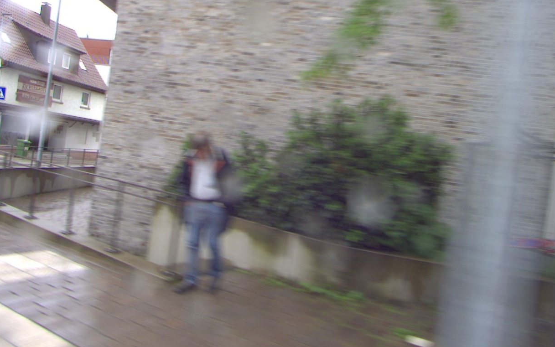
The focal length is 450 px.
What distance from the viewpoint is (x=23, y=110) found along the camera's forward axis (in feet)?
88.6

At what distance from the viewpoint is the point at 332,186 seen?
5.17 meters

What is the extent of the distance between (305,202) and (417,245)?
1.38 metres

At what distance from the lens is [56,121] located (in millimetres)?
32028

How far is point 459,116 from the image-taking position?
791cm

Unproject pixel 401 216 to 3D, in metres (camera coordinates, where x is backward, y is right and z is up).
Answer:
(-5.23, 1.41, -0.47)

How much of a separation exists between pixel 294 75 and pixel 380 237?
12.7 ft

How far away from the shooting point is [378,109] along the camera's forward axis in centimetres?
683

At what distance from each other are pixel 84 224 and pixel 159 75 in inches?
184

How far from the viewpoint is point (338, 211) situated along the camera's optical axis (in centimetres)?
515

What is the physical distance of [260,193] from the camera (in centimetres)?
582

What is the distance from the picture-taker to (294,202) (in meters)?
5.42

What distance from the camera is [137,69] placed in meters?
8.27

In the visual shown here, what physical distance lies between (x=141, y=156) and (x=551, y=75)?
7738mm

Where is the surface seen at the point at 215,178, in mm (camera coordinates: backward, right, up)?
(-4421, -610, -47)

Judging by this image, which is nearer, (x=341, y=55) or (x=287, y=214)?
(x=341, y=55)

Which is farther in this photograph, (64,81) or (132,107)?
(64,81)

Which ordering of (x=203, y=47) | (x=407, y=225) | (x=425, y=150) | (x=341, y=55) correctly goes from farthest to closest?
(x=203, y=47)
(x=425, y=150)
(x=407, y=225)
(x=341, y=55)

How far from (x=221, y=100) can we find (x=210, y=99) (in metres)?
0.21

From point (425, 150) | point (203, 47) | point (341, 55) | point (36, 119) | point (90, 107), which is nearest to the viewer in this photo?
point (341, 55)

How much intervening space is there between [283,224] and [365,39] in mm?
3309

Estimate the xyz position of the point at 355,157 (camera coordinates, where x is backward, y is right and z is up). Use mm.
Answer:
(-5450, 922, 177)
